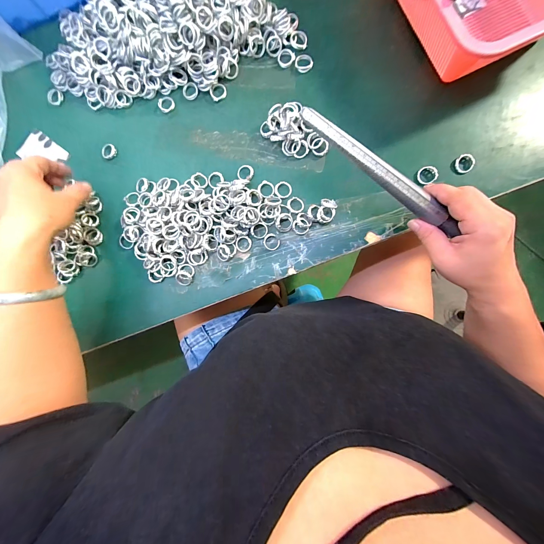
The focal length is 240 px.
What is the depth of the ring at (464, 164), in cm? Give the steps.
Opposite edges: (453, 164), (475, 164)
True span ~ 2.7 cm
Apparent span = 475 - 453 = 22 px
Distance from the camera = focal length * true span / apparent span = 240 * 2.7 / 22 = 29.5 cm
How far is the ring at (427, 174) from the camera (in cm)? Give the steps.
Opposite edges: (415, 175), (438, 175)
True span ~ 2.9 cm
Apparent span = 438 - 415 = 23 px
Distance from the camera = focal length * true span / apparent span = 240 * 2.9 / 23 = 30.3 cm
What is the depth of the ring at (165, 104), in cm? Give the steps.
Opposite edges: (157, 104), (175, 104)
True span ~ 2.5 cm
Apparent span = 175 - 157 = 18 px
Distance from the camera = focal length * true span / apparent span = 240 * 2.5 / 18 = 33.3 cm
